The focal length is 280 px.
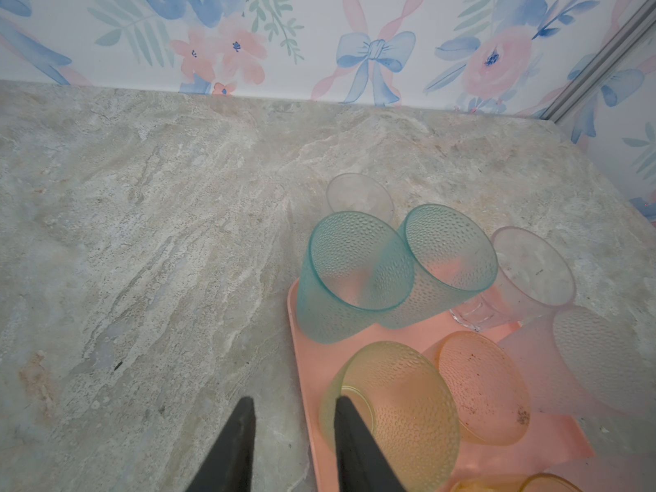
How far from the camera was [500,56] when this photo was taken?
0.592 m

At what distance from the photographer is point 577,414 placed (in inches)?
9.50

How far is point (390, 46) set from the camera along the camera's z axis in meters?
0.511

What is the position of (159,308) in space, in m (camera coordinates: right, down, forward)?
(-0.167, 0.058, 0.254)

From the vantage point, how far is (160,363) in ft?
0.757

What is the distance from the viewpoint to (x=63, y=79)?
1.276 feet

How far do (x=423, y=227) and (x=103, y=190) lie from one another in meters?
0.357

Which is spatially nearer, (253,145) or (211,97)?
(253,145)

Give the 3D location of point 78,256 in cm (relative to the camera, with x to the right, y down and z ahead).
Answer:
(-25.7, 1.0, 25.6)

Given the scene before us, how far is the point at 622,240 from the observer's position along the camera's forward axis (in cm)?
52.2

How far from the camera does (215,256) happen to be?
29.9 centimetres

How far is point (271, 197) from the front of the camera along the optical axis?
0.365m

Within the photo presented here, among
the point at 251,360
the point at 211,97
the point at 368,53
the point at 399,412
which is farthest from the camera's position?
the point at 368,53

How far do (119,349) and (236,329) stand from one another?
103mm

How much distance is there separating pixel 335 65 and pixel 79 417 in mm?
568

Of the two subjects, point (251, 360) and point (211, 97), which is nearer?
point (251, 360)

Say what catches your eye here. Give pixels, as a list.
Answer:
- yellow-green glass [400, 409]

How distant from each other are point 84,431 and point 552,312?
0.392m
